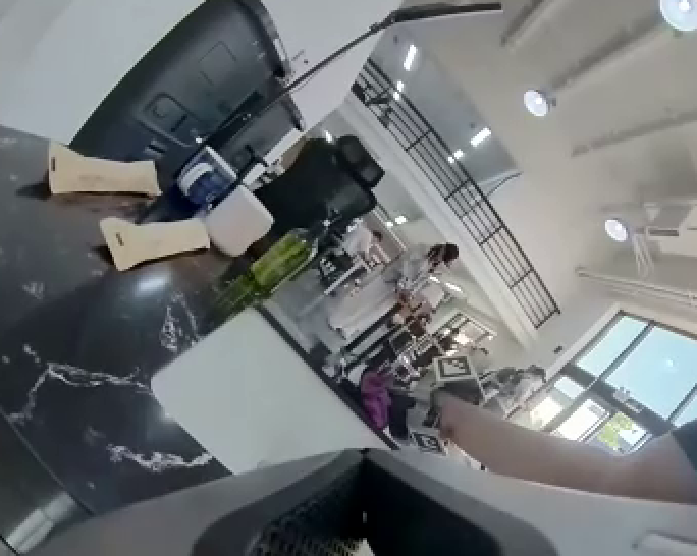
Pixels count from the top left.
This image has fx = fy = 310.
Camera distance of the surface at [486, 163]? Close to 5474 mm.
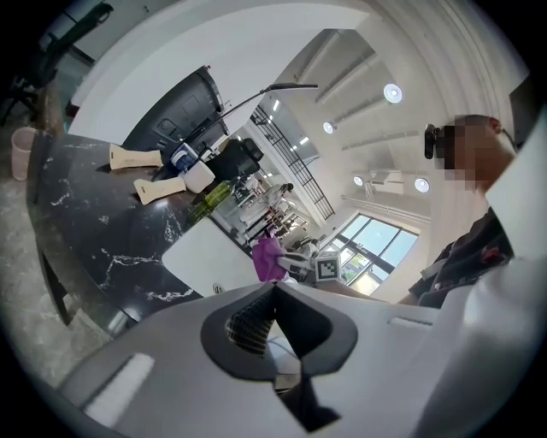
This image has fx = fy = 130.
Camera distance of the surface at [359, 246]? Close to 4481 mm.
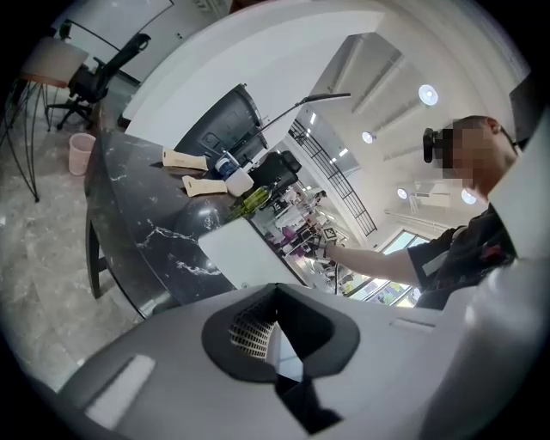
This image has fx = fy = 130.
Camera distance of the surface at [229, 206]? Close to 407 mm.
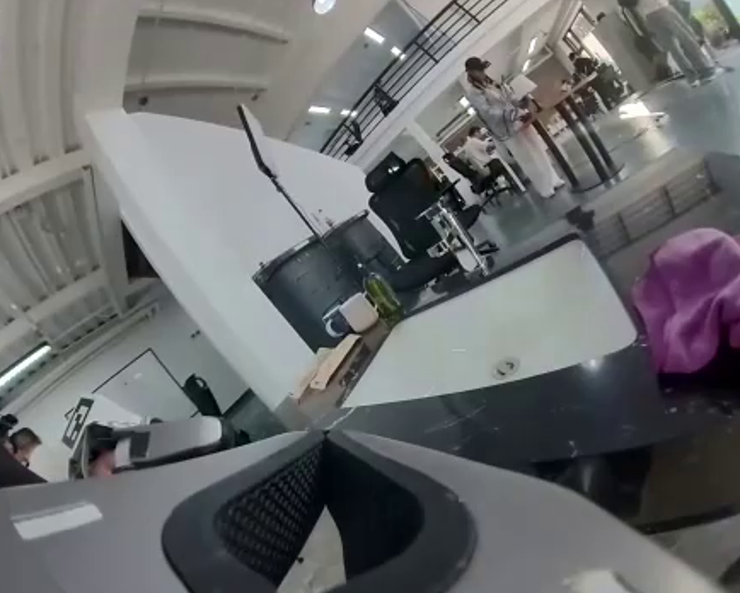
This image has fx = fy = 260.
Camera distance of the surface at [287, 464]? Close to 73 mm.
